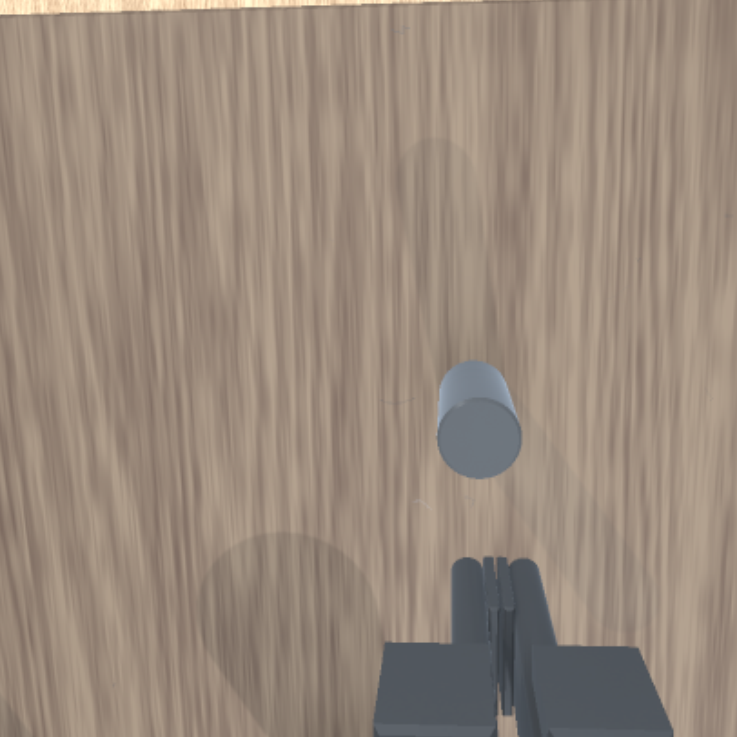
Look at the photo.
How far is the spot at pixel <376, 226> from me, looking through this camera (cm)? Approx. 32.1 cm
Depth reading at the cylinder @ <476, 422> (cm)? Approx. 26.4 cm
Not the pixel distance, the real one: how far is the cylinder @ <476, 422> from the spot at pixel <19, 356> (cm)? Approx. 24.1 cm
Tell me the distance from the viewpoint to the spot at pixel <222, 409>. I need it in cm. Approx. 35.2 cm
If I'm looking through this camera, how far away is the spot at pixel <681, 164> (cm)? Approx. 29.8 cm
